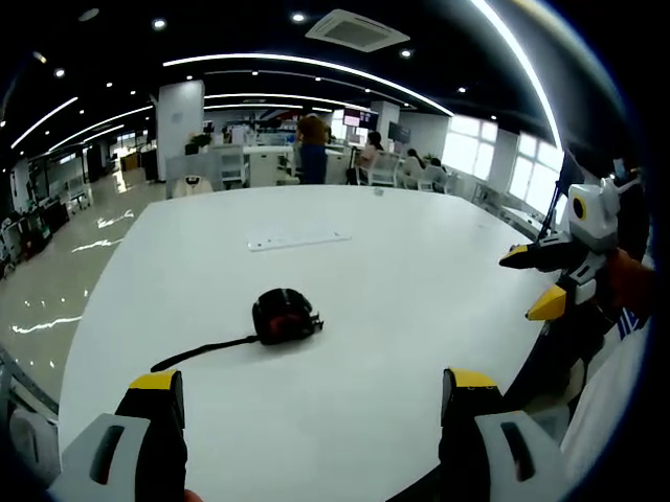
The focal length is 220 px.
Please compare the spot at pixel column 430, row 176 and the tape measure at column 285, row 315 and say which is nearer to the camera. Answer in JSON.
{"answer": "tape measure at column 285, row 315"}
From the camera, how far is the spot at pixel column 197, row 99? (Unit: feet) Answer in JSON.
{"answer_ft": 11.8}
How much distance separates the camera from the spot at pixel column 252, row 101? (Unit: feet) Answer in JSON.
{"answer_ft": 17.0}
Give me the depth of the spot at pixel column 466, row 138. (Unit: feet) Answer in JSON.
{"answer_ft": 13.4}
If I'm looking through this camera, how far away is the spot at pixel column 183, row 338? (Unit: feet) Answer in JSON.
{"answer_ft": 1.0}
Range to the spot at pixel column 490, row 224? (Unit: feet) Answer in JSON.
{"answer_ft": 3.6}
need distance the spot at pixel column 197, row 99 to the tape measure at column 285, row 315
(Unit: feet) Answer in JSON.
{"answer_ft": 19.6}
